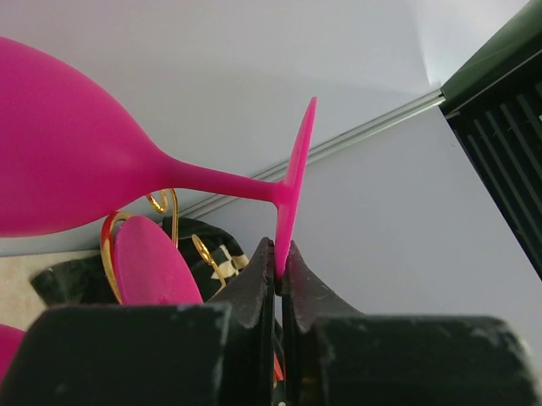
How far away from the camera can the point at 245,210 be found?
865mm

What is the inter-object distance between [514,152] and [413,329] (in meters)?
2.590

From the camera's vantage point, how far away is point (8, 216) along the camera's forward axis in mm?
110

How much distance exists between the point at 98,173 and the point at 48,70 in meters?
0.039

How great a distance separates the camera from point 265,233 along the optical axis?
2.814ft

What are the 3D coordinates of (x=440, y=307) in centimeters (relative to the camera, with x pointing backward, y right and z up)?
(-81.8, 41.7, -25.9)

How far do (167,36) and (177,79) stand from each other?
64 millimetres

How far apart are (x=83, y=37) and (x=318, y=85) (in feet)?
1.104

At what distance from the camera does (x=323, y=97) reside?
54.9 centimetres

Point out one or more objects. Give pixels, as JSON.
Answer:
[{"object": "opaque magenta stemmed wine glass", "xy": [99, 159]}]

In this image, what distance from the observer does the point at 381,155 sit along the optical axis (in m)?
0.863

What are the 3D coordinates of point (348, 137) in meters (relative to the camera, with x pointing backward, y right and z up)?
(-0.848, 0.196, 0.165)

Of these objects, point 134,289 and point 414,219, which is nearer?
point 134,289

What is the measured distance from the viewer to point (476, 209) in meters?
0.838

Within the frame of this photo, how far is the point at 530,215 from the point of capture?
223.0cm

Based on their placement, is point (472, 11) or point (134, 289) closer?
point (134, 289)

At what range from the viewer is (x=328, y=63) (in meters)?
0.444

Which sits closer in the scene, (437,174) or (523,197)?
(437,174)
